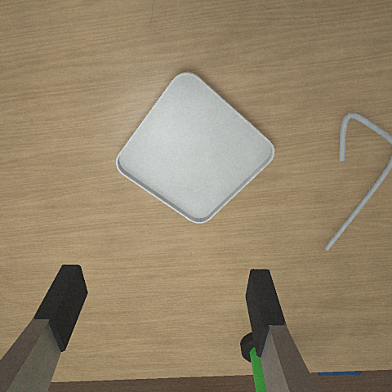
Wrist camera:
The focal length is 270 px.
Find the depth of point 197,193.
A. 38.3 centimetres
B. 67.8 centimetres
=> A. 38.3 centimetres
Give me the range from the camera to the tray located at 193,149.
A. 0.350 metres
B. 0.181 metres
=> A. 0.350 metres
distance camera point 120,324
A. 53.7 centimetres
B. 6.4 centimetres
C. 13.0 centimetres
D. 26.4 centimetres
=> A. 53.7 centimetres
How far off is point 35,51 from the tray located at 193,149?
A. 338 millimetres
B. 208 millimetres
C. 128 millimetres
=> B. 208 millimetres
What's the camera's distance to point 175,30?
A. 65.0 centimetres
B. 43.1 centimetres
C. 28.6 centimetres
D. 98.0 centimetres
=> C. 28.6 centimetres
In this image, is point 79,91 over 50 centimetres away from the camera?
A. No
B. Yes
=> A. No
